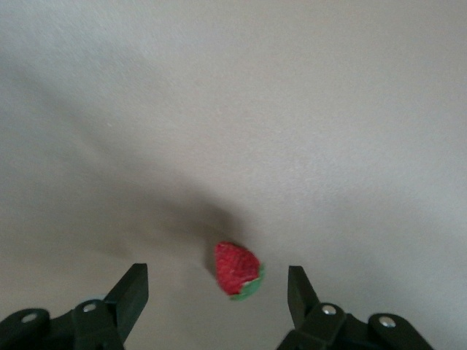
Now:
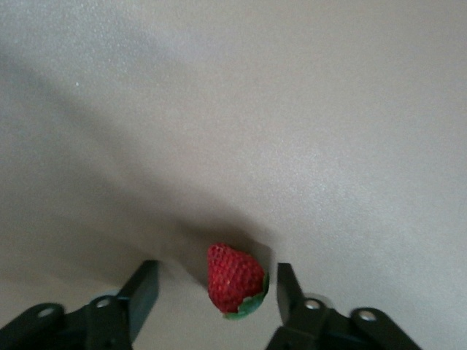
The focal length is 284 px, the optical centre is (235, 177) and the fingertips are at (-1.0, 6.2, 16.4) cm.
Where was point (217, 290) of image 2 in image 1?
[222, 278]
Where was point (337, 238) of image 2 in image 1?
[336, 231]
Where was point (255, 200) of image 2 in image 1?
[252, 195]
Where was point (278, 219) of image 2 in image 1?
[273, 211]
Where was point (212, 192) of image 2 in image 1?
[207, 185]
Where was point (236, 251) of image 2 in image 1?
[237, 247]
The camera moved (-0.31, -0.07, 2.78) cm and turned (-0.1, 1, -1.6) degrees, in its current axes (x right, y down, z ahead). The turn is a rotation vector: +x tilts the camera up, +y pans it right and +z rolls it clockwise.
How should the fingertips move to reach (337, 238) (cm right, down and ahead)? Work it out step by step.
In image 1: (336, 231)
Lens distortion: small
With the camera's turn undone = (336, 231) rotated by (0.1, -1, 1.6) degrees = (329, 233)
Parallax in x = 329 - 337 = -8 px, too small to triangulate
Depth ~ 16.1 cm
Right of the camera = (x - centre x) * depth / focal length = (337 - 235) * 16.1 / 284 = 5.8 cm
Down from the camera = (y - centre y) * depth / focal length = (238 - 177) * 16.1 / 284 = 3.5 cm
From the fingertips = (right, down, depth) - fingertips = (5.8, 3.5, 16.1) - (-1.0, 6.2, 16.4) = (6.8, -2.7, -0.3) cm
Between the fingers? no
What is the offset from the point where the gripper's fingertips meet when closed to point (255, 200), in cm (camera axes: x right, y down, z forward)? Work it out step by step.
In image 1: (252, 195)
Lens distortion: small
With the camera's turn undone = (252, 195) rotated by (0.1, -1, 1.6) degrees = (247, 195)
Parallax in x = 247 - 255 = -8 px, too small to triangulate
Depth ~ 14.9 cm
Right of the camera = (x - centre x) * depth / focal length = (255 - 235) * 14.9 / 284 = 1.0 cm
Down from the camera = (y - centre y) * depth / focal length = (200 - 177) * 14.9 / 284 = 1.2 cm
From the fingertips = (right, down, depth) - fingertips = (1.0, 1.2, 14.9) - (-1.0, 6.2, 16.4) = (2.0, -5.0, -1.5) cm
Between the fingers? no
